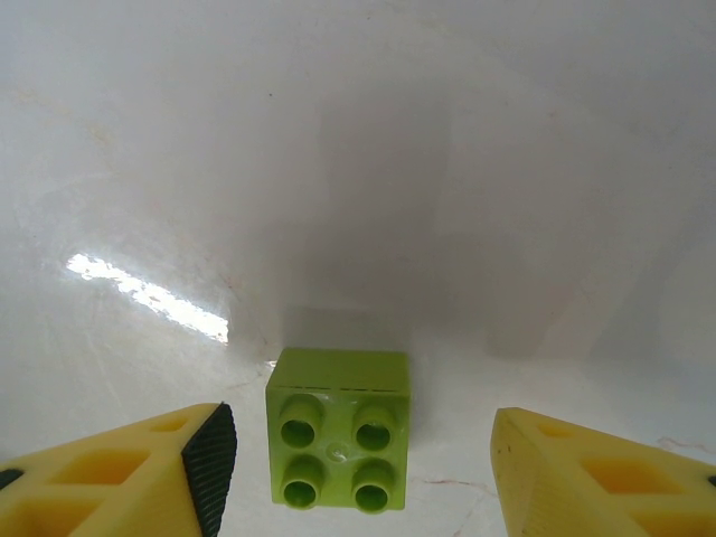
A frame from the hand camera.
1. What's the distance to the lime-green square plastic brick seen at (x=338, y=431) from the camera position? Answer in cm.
Roughly 9.6 cm from the viewpoint.
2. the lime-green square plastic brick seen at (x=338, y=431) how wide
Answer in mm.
That'd be about 31 mm.
